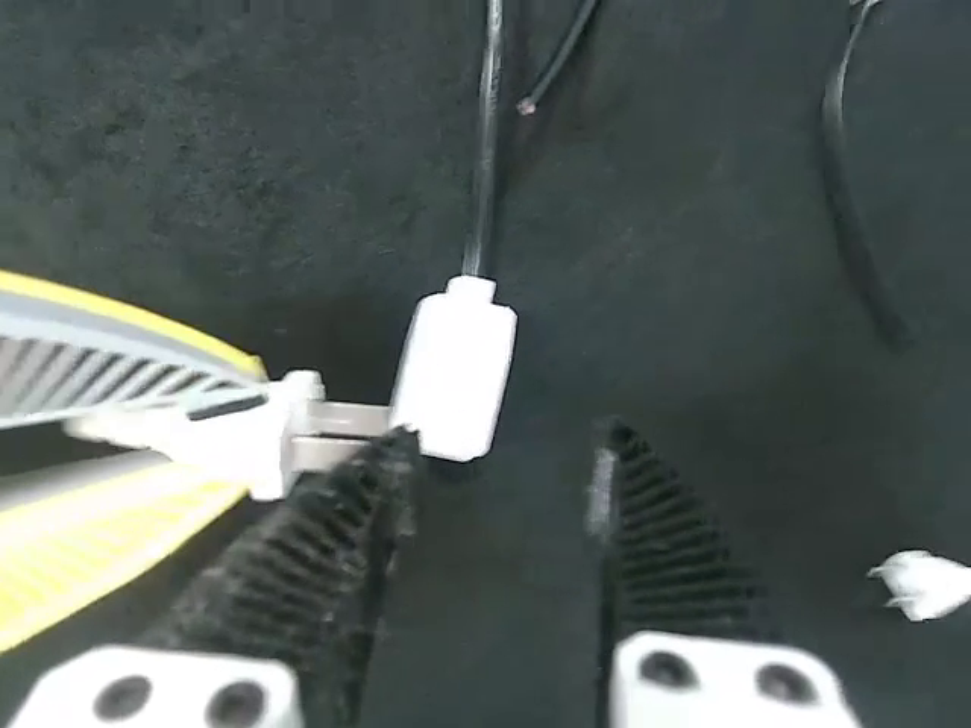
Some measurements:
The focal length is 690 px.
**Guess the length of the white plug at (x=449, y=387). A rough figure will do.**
6 cm.

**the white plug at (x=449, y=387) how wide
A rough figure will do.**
3 cm.

